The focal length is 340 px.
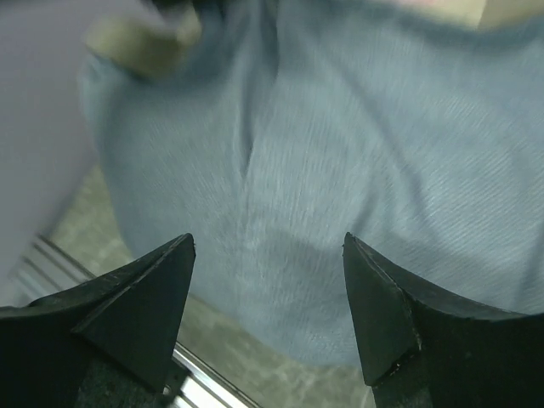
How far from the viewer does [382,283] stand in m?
0.093

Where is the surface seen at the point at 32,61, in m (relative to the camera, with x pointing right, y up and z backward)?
(-0.364, 0.208, -0.488)

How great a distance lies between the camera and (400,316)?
78mm

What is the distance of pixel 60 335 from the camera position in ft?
0.200

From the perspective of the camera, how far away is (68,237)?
1.942 ft

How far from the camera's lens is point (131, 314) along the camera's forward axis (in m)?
0.089

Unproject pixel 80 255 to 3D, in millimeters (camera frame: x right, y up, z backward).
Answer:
(-345, -92, -575)

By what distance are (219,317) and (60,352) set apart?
0.445m

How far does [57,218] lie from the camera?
61.1cm

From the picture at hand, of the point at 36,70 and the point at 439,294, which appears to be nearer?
the point at 439,294

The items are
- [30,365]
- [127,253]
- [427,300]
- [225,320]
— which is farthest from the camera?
[127,253]

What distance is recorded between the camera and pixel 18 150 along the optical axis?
520 mm

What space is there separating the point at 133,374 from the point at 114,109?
21.2cm

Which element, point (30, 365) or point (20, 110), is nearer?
point (30, 365)

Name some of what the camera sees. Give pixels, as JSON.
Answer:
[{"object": "pillowcase", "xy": [340, 127]}]

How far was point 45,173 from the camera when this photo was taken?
0.570 meters

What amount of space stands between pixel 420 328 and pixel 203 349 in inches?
18.41

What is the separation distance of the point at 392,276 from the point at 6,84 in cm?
59.7
